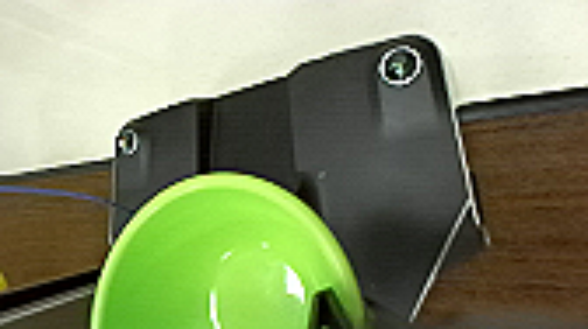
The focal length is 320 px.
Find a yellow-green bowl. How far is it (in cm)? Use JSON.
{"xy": [218, 264], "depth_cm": 17.4}
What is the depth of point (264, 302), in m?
0.164
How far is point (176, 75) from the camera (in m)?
0.900
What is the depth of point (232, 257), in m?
0.174
